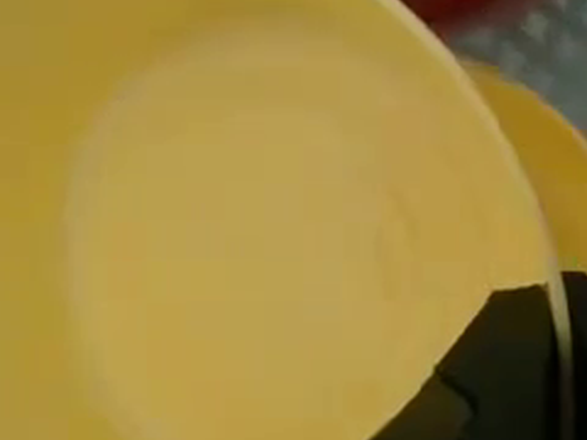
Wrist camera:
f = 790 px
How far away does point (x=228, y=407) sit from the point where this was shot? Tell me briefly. The picture puts point (x=228, y=407) at a depth of 148 mm.
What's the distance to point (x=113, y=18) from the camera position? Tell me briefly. Point (x=113, y=18) has a depth from the camera of 130 mm.
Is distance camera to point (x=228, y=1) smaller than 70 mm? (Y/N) N
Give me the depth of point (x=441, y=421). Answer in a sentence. Seen from the camera, point (x=441, y=421) lies at a depth of 66 mm.
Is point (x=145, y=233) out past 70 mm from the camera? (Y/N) Y
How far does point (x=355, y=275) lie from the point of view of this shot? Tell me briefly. In camera coordinates, point (x=355, y=275) has a depth of 134 mm.
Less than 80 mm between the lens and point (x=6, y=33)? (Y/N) N
